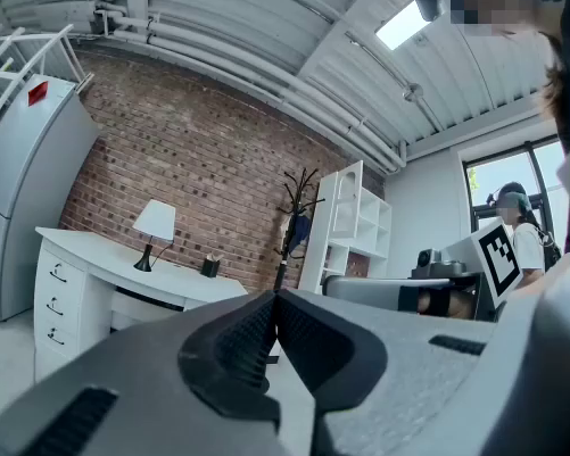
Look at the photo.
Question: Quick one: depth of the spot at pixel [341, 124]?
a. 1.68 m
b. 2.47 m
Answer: a. 1.68 m

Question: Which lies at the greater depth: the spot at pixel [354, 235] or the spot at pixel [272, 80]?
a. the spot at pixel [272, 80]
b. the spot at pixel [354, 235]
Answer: a. the spot at pixel [272, 80]

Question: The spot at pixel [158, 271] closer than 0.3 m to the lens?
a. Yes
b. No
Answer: b. No

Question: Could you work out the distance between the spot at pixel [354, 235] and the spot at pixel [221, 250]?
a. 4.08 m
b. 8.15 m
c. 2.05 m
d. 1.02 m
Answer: d. 1.02 m

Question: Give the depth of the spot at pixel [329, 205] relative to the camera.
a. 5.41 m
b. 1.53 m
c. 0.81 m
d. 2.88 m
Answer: b. 1.53 m

